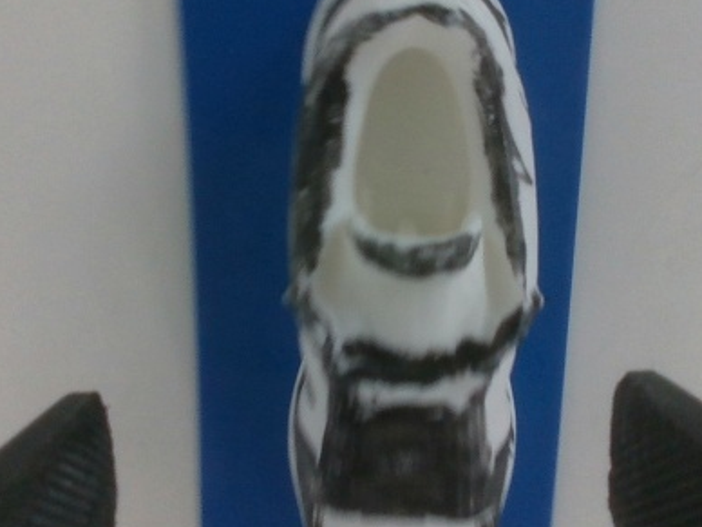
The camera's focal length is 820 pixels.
Query: How big is the gap between the gripper tips and the shoe at (415,299) in inches? Answer in JSON.
Result: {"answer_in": 1.2}
